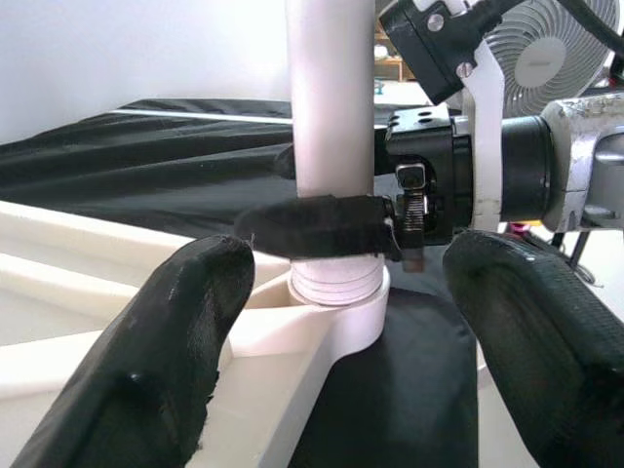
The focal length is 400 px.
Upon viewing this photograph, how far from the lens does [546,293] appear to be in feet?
0.214

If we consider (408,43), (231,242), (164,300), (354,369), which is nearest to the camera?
(164,300)

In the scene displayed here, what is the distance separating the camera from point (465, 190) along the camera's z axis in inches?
6.42

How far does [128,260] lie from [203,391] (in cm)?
20.0

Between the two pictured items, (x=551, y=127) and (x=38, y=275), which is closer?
(x=551, y=127)

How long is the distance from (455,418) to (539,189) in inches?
4.18

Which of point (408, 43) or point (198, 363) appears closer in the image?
point (198, 363)

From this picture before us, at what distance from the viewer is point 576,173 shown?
15.1 centimetres

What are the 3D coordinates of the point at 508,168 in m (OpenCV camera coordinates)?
(0.078, -0.026, 0.159)

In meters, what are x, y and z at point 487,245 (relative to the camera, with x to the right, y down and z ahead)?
(0.036, 0.002, 0.083)

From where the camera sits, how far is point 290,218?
6.39 inches

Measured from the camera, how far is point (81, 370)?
60 millimetres

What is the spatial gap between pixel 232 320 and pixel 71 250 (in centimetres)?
21.9

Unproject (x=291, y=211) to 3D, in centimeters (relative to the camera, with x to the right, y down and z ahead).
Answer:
(-0.9, -0.9, 16.3)

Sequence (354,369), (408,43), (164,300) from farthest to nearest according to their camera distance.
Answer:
(354,369) > (408,43) > (164,300)

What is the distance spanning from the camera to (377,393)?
191 millimetres

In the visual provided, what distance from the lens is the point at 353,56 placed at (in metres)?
0.154

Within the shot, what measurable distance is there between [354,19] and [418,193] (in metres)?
0.071

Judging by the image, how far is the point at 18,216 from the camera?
0.906 ft

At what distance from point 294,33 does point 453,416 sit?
0.179 meters

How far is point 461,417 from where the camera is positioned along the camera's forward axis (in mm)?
178

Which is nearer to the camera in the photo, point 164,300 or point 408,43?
point 164,300

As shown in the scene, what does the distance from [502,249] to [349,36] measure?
0.109 m
